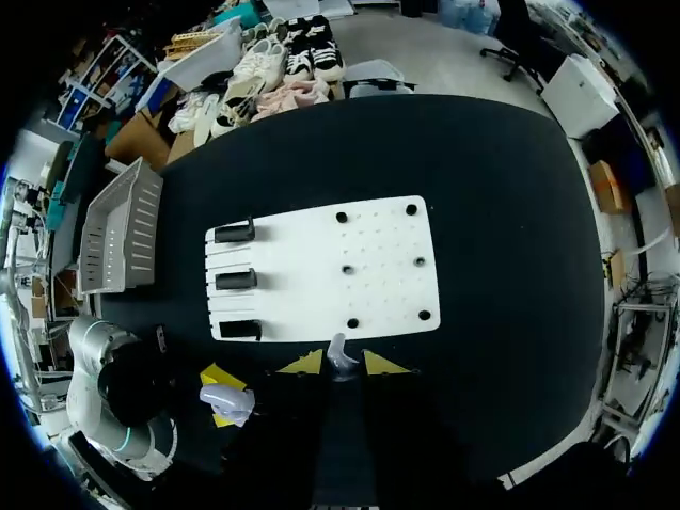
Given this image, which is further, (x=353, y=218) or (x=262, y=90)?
(x=262, y=90)

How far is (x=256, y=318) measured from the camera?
26.1 cm

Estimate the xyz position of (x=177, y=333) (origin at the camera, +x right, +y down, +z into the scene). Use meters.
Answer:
(-0.271, 0.126, 0.286)

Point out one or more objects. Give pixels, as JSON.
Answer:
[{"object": "small pale earbud", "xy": [337, 350]}]

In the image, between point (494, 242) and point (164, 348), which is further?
point (494, 242)

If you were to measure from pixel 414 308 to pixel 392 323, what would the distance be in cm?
3.0

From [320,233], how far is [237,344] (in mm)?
188

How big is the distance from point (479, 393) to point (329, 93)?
2.501 feet

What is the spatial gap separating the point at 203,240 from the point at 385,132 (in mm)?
308

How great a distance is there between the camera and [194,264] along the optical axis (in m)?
0.295

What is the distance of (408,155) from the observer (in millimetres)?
268

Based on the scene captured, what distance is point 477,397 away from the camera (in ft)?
0.706

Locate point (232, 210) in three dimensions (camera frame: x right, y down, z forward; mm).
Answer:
(-155, -65, 294)

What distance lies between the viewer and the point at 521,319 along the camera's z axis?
0.719 feet

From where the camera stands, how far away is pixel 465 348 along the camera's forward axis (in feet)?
0.747

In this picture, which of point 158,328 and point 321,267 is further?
point 321,267

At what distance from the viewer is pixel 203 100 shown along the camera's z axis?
0.606 meters

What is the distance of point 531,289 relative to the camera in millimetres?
222
